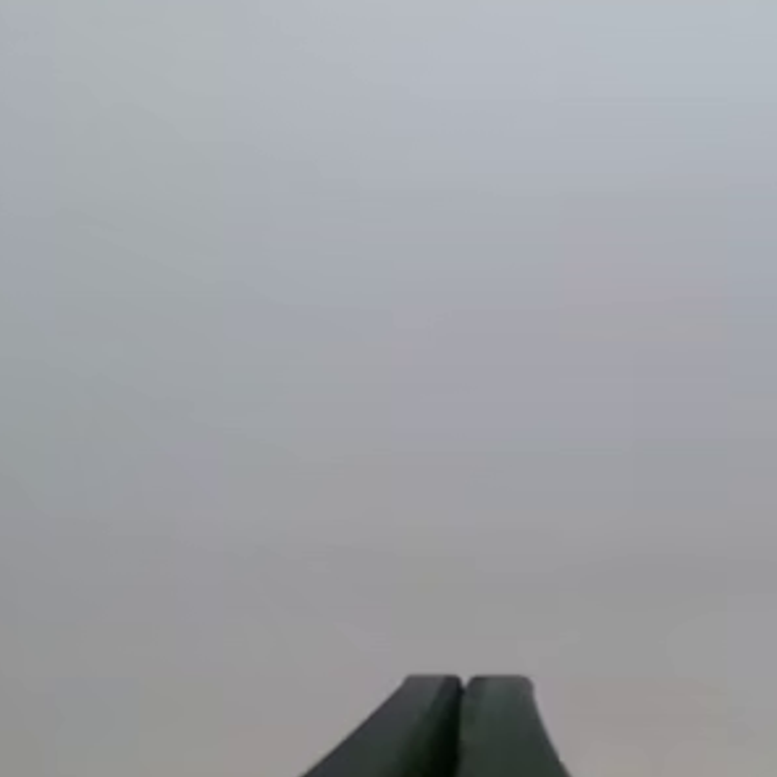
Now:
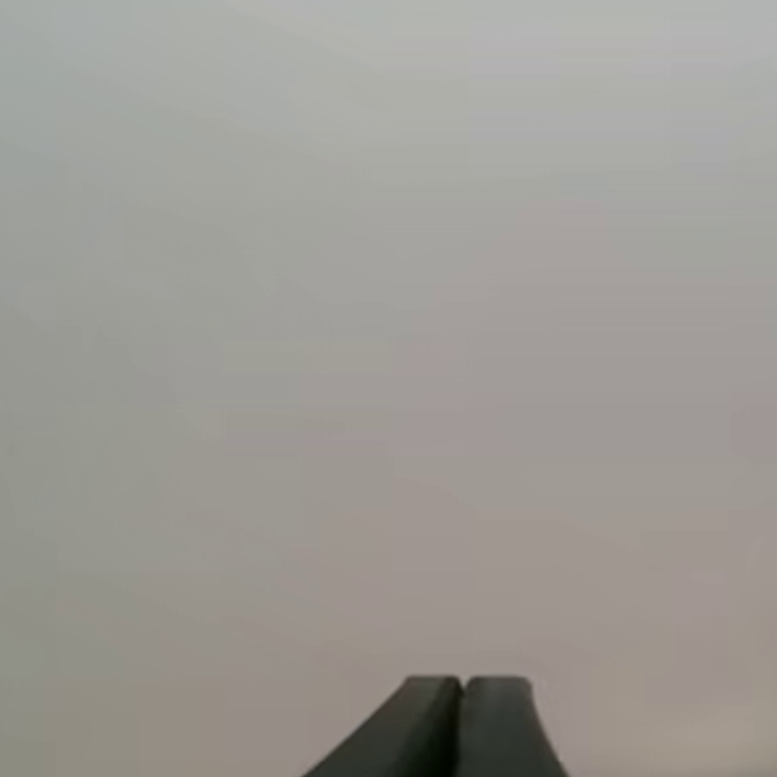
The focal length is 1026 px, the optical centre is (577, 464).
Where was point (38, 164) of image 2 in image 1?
[80, 243]
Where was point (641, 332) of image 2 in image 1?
[737, 455]
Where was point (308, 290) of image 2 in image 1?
[370, 393]
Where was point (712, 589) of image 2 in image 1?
out of view
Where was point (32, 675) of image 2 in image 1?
[65, 776]
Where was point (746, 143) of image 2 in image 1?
out of view
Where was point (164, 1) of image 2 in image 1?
[221, 68]
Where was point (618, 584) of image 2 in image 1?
[692, 721]
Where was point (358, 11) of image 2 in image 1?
[438, 87]
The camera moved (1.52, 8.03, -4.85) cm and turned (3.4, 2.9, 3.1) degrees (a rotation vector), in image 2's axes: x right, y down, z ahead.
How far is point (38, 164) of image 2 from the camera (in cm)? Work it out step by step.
In image 1: (80, 243)
Lens distortion: too large to triangulate
Depth: about 45.0 cm
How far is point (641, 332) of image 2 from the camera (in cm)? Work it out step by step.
In image 1: (737, 455)
Lens distortion: small
With the camera's turn undone = (737, 455) rotated by (-3.4, -2.9, -3.1) degrees = (685, 509)
Disparity in y = 509 - 332 = 177 px
Pixels from centre = 509 - 464 = 45 px
Depth = (focal length * move down - pixels from centre * move ahead) / disparity = (1026 * 8.03 - 45 * (-4.85)) / 177 = (8238.78 - (-218.25)) / 177 = 8457.03 / 177 = 47.8 cm
